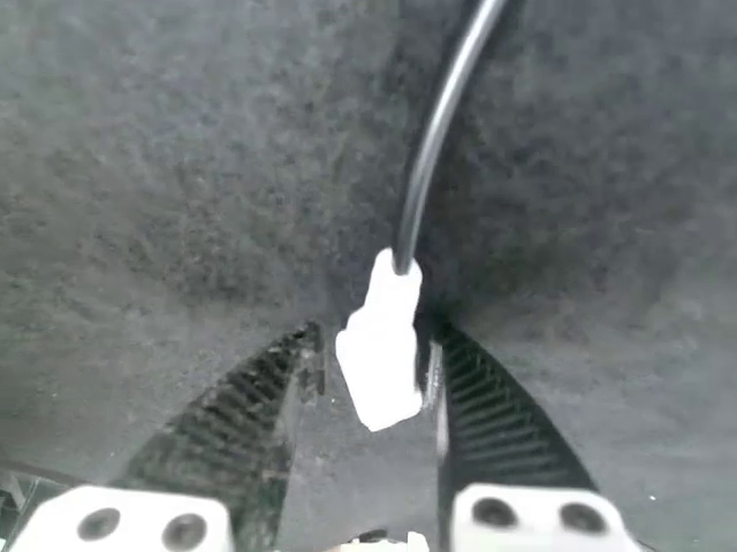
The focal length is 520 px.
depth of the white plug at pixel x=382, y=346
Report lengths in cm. 11.0 centimetres
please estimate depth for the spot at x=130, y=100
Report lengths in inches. 3.4 inches
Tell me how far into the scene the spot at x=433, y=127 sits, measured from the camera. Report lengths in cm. 8.1 centimetres
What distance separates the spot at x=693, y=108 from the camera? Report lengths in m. 0.080 metres
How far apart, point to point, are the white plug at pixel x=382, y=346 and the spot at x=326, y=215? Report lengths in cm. 3.1 centimetres
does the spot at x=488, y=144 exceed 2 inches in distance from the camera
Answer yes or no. yes
